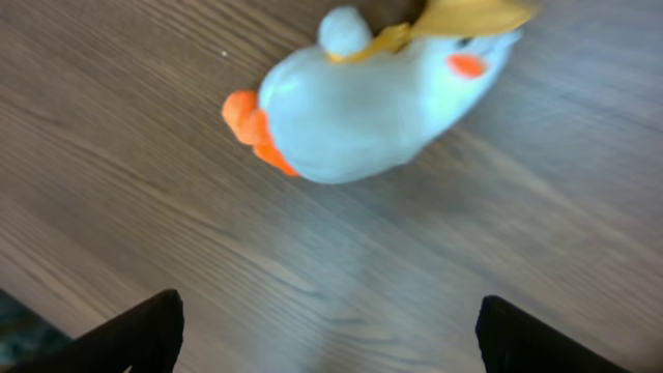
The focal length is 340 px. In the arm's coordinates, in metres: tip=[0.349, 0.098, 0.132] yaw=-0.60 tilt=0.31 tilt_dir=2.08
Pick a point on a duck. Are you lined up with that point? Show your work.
Duck: at (359, 98)
Where the gripper would land: (389, 175)
Offset right in the image ≈ -0.008 m
Offset up in the image ≈ 0.053 m
Image right, in the arm's axes = (cos(yaw), sin(yaw)) = (cos(-0.60), sin(-0.60)) = (0.825, -0.565)
Image up, in the arm's axes = (-sin(yaw), cos(yaw)) = (0.565, 0.825)
Move = offset right × image right + offset up × image up = -0.008 × (0.825, -0.565) + 0.053 × (0.565, 0.825) = (0.023, 0.048) m
Goal = tip + move = (0.349, 0.098) + (0.023, 0.048) = (0.372, 0.146) m
Length of the move = √(0.023² + 0.048²) = 0.053 m
Lined up (within 0.02 m)? 0.053 ≥ 0.02, so no
